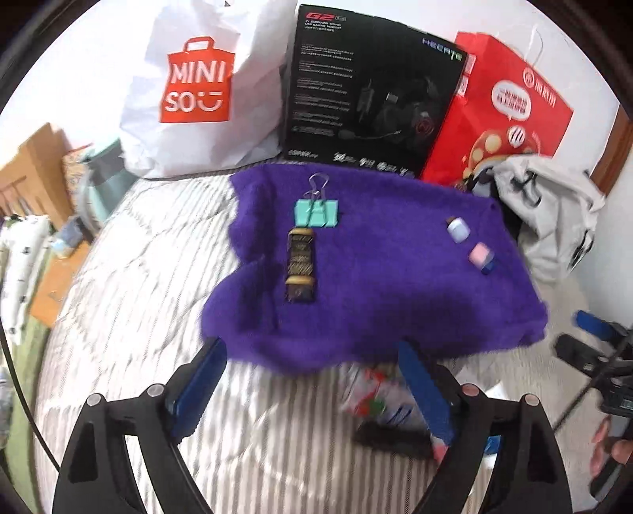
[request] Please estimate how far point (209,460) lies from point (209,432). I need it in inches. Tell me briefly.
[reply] That's roughly 0.9 in.
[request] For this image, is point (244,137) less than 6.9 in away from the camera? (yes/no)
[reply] no
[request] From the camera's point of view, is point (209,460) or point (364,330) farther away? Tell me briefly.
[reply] Point (364,330) is the more distant one.
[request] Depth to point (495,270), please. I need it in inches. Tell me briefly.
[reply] Maybe 9.9 in.
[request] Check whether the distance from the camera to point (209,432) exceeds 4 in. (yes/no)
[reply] yes
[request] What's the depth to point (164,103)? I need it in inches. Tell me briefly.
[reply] Its depth is about 7.1 in.
